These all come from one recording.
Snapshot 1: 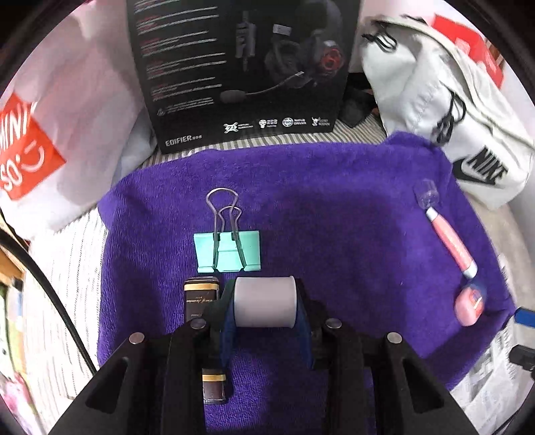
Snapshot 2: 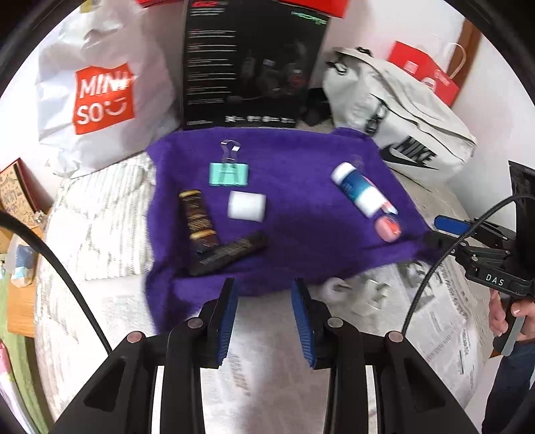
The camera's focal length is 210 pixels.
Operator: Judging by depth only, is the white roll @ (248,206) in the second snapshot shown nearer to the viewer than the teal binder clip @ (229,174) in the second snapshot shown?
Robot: Yes.
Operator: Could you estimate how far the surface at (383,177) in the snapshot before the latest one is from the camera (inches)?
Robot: 6.8 inches, roughly.
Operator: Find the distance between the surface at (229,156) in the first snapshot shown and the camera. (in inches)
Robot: Depth: 5.7 inches.
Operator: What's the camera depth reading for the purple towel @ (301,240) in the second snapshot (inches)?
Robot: It's roughly 8.5 inches from the lens.
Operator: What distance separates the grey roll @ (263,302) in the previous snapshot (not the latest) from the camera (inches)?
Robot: 3.9 inches from the camera.
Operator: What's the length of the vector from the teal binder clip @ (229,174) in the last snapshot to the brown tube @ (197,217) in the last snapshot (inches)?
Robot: approx 2.7 inches
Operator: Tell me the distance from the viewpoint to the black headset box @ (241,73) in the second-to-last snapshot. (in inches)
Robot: It's roughly 5.7 inches from the lens.
